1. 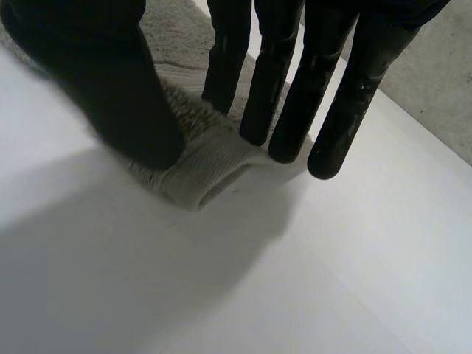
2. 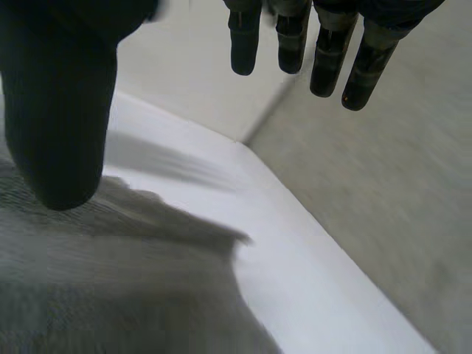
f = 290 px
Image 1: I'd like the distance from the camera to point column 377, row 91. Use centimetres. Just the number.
56.5
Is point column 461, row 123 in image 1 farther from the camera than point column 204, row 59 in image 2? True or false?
False.
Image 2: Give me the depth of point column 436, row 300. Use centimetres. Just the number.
51.9
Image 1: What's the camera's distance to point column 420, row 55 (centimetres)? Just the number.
53.9
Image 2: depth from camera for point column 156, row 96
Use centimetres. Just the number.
69.5
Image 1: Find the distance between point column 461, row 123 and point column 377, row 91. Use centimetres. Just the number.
16.3
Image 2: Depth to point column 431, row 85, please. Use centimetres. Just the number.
60.0
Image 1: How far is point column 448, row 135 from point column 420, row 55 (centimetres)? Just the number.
16.3
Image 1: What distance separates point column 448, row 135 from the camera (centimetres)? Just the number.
55.6
